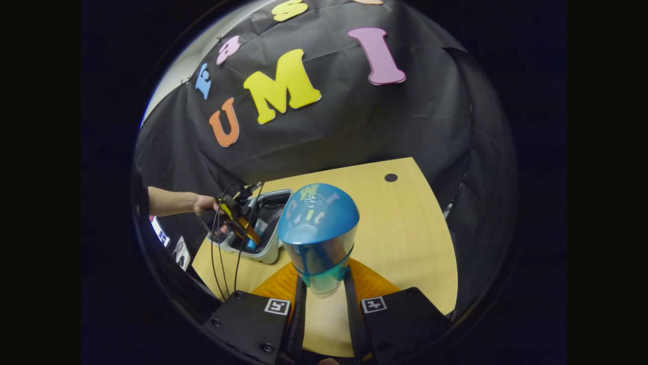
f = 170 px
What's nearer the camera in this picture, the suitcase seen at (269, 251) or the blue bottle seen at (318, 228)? The blue bottle
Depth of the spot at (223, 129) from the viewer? 79.5 cm
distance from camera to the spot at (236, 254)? 59.0 cm
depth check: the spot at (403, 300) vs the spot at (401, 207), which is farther The spot at (401, 207)
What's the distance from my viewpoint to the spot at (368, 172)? 74.3 cm
